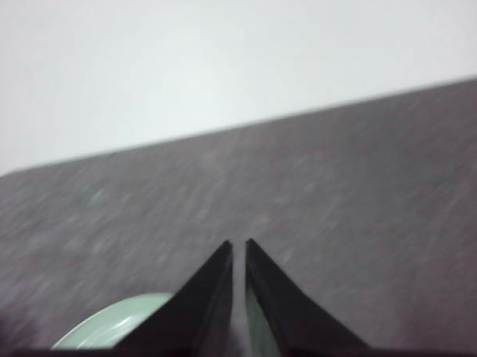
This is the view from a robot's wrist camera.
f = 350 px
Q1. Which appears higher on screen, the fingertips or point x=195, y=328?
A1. The fingertips.

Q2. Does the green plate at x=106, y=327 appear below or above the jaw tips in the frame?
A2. Below.

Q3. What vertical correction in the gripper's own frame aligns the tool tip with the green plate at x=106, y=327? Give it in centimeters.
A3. Down 22 cm.

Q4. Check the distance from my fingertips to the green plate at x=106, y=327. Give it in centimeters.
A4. 32 cm.

